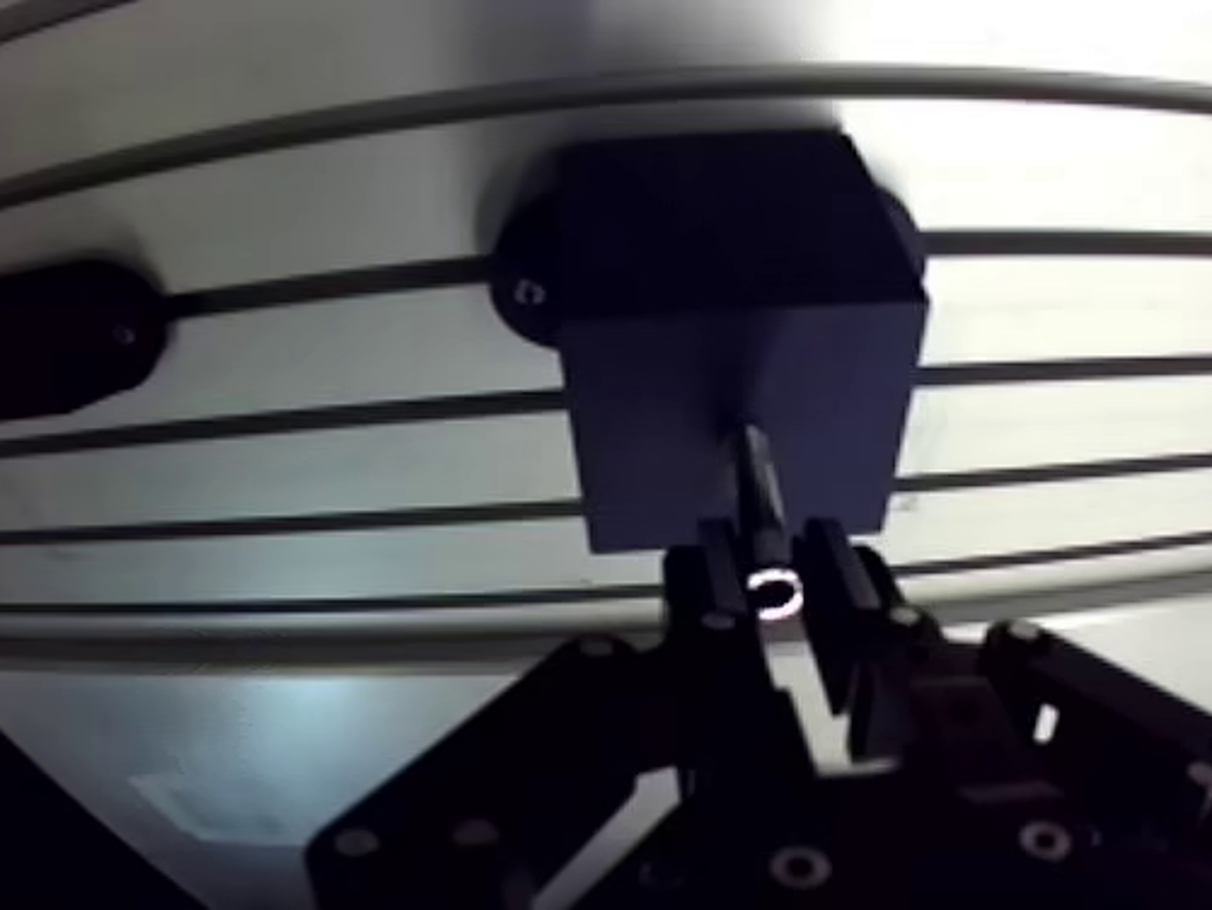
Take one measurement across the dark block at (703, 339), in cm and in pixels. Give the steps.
Real size ≈ 7.4 cm
Endpoints: (560, 349), (922, 326)
Size in the image = √((922 - 560)² + (349 - 326)²) = 363 px
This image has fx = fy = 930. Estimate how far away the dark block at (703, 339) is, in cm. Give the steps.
Depth = focal length · real size / size in the image = 930 · 7.4 / 363 = 19.0 cm
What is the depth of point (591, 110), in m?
0.221
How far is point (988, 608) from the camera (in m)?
0.371
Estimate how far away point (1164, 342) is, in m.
0.271
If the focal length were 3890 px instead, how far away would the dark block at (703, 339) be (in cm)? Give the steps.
Depth = focal length · real size / size in the image = 3890 · 7.4 / 363 = 79.3 cm
